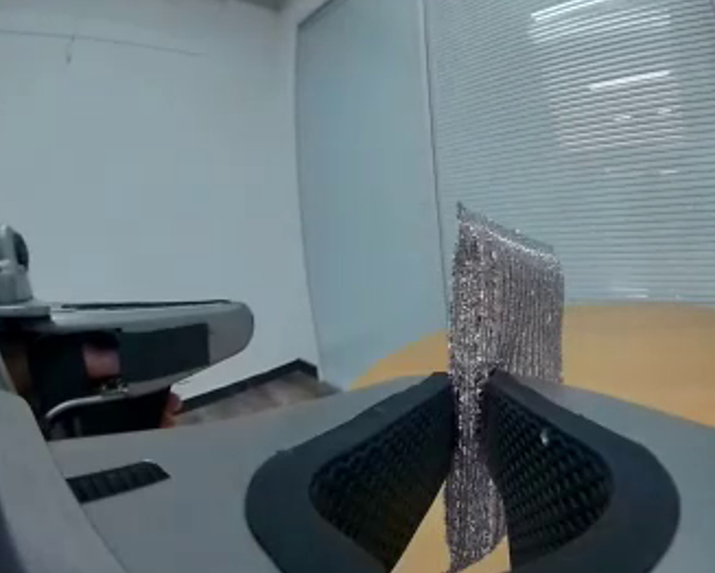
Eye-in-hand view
line length point <346, 346> to the cloth located at <499, 313> ... 73.6 in.
more distant: point <713, 423> or the cloth located at <499, 313> ... Point <713, 423>.
Euclidean point <713, 423>–point <263, 427> ... 19.8 in.
distance from point <499, 90> to point <449, 410> ... 43.5 in.
point <263, 427> observed depth ... 3.2 in.
point <265, 9> depth (from camera) ... 69.0 in.
camera range to point <449, 410> ... 4.2 in.
